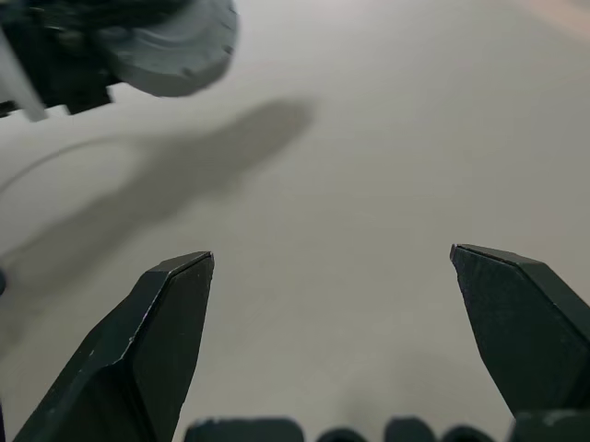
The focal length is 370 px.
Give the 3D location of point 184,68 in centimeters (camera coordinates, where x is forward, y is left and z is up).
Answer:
(20.2, 5.8, 8.5)

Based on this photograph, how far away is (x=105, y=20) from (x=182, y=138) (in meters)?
0.114

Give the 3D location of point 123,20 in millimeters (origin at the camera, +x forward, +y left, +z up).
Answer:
(185, 85, 103)

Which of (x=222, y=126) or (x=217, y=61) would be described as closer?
(x=217, y=61)

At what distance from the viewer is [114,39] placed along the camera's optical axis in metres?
0.186

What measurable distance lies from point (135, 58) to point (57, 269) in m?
0.140

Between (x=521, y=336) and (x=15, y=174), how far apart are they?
0.357m

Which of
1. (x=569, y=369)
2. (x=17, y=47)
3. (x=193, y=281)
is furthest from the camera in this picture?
(x=17, y=47)

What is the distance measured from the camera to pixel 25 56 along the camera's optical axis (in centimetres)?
17.7

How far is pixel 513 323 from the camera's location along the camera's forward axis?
76mm

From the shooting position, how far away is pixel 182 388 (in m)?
0.077

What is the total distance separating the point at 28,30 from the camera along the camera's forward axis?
17.3cm

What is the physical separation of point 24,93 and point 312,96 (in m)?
0.200

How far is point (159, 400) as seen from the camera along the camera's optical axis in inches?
2.60

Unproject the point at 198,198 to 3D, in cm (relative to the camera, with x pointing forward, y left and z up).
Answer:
(24.8, 6.2, 1.5)

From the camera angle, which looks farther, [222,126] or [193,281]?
[222,126]

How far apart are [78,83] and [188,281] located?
16.3 cm

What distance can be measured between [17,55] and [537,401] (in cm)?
23.9

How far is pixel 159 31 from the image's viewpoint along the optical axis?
0.193 metres

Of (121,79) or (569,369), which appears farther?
(121,79)

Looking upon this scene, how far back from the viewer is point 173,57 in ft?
0.652

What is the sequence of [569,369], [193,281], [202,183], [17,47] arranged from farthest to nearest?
[202,183] → [17,47] → [193,281] → [569,369]

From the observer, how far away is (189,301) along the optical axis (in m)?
0.084
